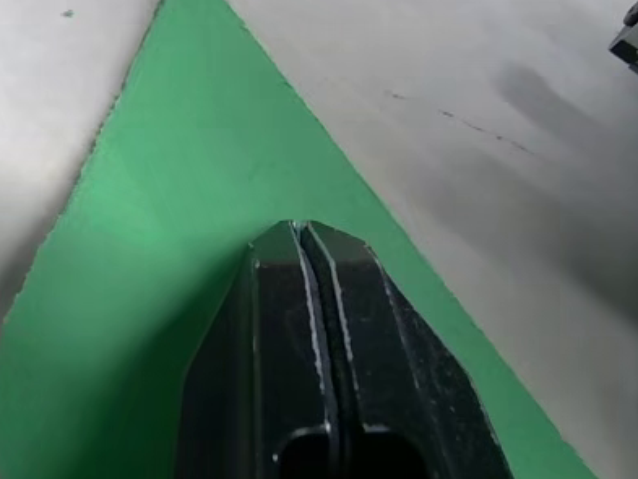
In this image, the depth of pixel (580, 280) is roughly 5.1 in.
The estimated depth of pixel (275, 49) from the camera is 5.1 in.
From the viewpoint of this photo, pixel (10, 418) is 3.0 in away.
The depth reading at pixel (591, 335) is 4.9 in.
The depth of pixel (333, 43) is 5.3 in.
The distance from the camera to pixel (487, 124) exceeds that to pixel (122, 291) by 2.1 in.
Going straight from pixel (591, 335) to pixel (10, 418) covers 4.0 in.
